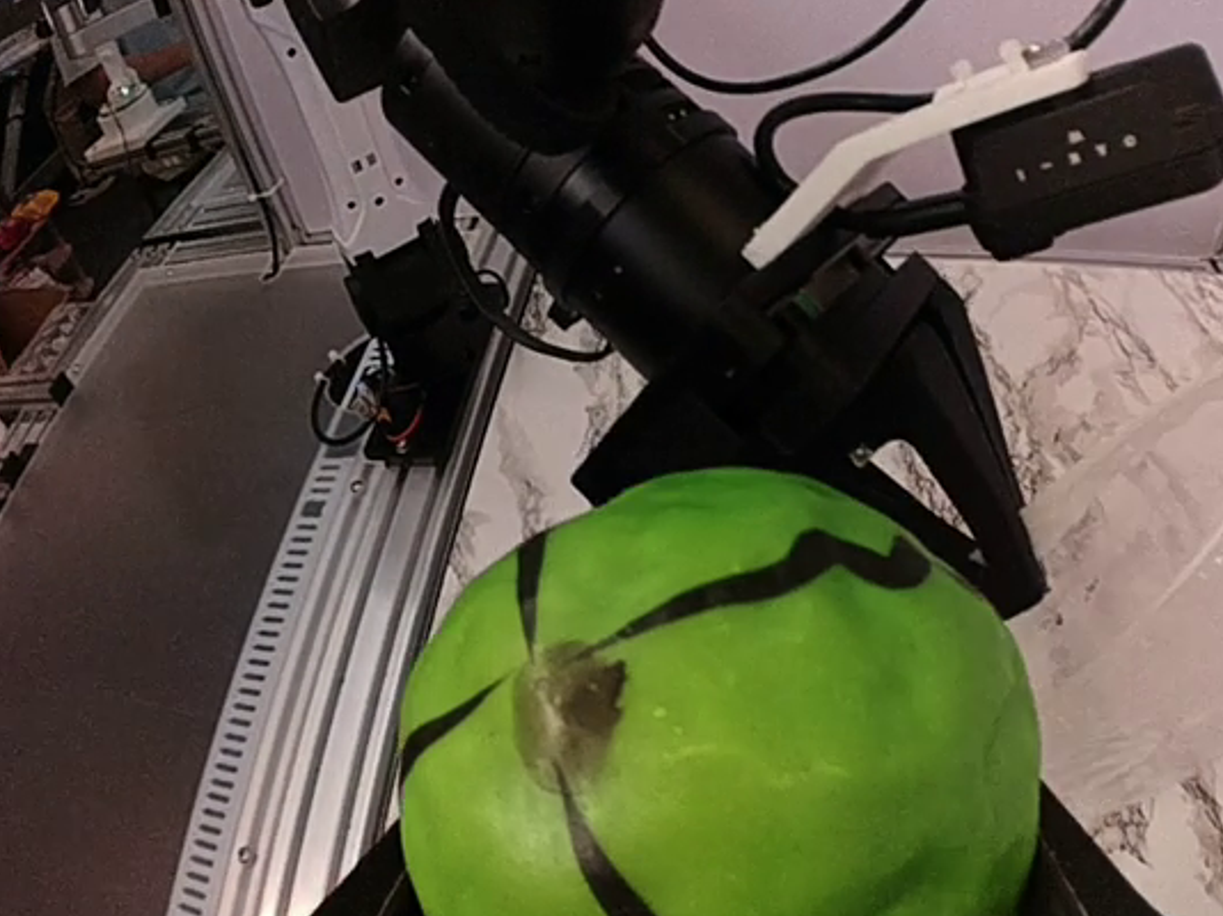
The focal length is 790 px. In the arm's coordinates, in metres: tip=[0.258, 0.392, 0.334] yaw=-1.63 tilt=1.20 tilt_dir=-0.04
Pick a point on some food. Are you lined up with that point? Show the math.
Food: at (720, 731)
Going straight down, the gripper lands at: (707, 826)
Error right in the picture: about 0.002 m
Error up in the picture: about -0.003 m
Picture right, in the arm's axes = (cos(yaw), sin(yaw)) = (cos(-1.63), sin(-1.63)) = (-0.059, -0.998)
Picture up, in the arm's axes = (-sin(yaw), cos(yaw)) = (0.998, -0.059)
Move = error right * picture right + error up * picture up = 0.002 * (-0.059, -0.998) + (-0.003) * (0.998, -0.059) = (-0.003, -0.002) m
Goal = tip + move = (0.258, 0.392) + (-0.003, -0.002) = (0.255, 0.390) m
Distance to move = sqrt((-0.003)^2 + (-0.002)^2) = 0.004 m
Lined up (within 0.02 m)? 0.004 < 0.02, so yes
